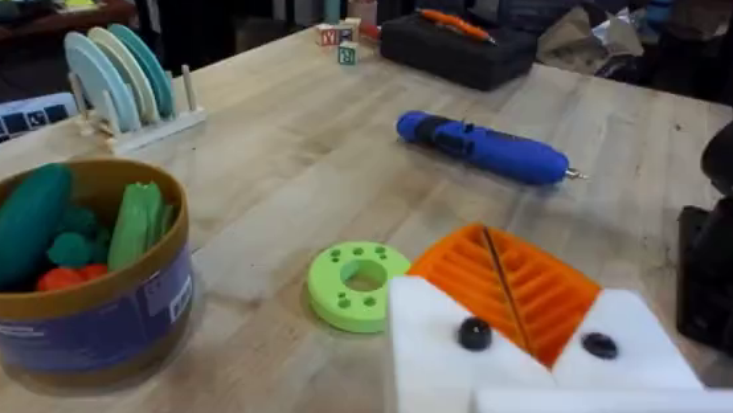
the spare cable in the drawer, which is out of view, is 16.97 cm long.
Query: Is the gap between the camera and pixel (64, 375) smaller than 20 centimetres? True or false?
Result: false
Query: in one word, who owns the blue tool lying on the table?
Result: unknown
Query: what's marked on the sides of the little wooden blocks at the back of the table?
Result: colored letters
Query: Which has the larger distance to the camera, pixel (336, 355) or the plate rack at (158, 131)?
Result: the plate rack at (158, 131)
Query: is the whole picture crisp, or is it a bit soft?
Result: it's a bit soft and blurry overall, so fine details like small print are hard to make out.
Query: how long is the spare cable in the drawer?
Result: the spare cable is 16.97 cm long.
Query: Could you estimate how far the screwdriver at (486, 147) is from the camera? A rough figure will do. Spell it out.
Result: fifty-five centimetres
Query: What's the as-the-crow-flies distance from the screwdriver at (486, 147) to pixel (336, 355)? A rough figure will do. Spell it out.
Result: thirty-one centimetres
